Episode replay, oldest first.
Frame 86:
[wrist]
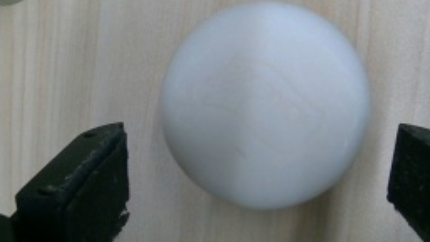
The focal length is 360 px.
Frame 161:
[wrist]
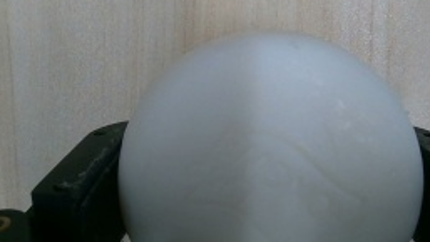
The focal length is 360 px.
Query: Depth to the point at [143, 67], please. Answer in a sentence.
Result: Measured from the camera, the point at [143, 67] is 0.107 m away.
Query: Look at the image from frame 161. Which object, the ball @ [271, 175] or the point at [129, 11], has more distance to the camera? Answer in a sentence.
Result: Between the ball @ [271, 175] and the point at [129, 11], the object deeper in the scene is the point at [129, 11].
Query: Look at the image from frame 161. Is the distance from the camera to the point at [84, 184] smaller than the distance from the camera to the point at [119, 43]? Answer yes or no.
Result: Yes.
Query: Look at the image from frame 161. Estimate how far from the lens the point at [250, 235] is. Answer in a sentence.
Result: The point at [250, 235] appears at a camera distance of 0.066 m.
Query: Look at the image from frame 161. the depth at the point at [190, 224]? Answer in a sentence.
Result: The point at [190, 224] appears at a camera distance of 0.068 m.
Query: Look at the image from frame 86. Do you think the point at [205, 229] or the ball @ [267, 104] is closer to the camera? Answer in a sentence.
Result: Of the point at [205, 229] and the ball @ [267, 104], the shallower in depth is the ball @ [267, 104].
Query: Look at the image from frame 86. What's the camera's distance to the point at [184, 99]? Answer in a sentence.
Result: The point at [184, 99] appears at a camera distance of 0.111 m.
